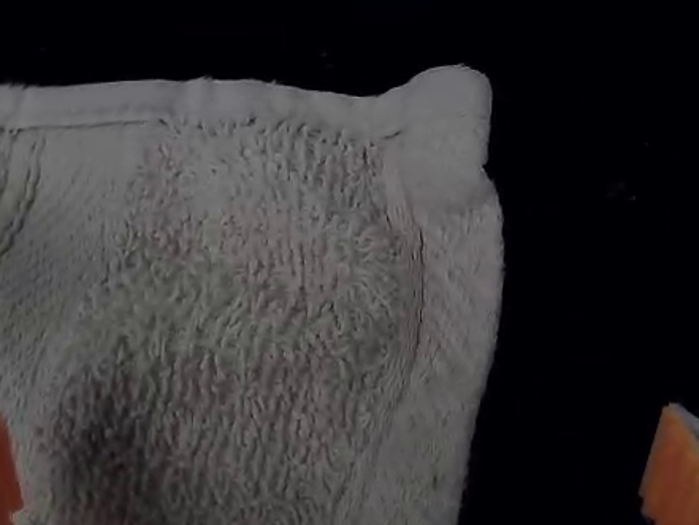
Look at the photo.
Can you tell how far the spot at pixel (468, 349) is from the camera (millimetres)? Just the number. 124
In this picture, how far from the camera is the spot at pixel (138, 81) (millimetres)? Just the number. 151
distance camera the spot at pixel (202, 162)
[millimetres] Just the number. 143
